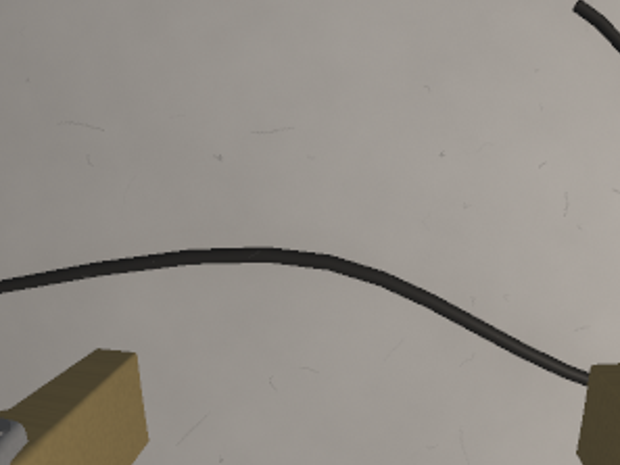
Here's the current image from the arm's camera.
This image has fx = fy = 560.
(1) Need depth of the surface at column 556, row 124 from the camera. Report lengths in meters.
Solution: Estimated at 0.184 meters.
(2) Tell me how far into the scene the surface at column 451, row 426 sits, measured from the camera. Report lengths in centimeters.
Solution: Looks like 20.6 centimeters.
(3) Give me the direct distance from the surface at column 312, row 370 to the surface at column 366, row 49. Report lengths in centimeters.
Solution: 12.0 centimeters or so.
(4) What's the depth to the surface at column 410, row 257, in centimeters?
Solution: Somewhere near 19.8 centimeters.
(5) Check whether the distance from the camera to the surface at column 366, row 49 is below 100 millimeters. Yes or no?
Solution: no
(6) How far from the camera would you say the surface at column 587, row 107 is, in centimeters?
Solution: 18.1 centimeters from the camera.
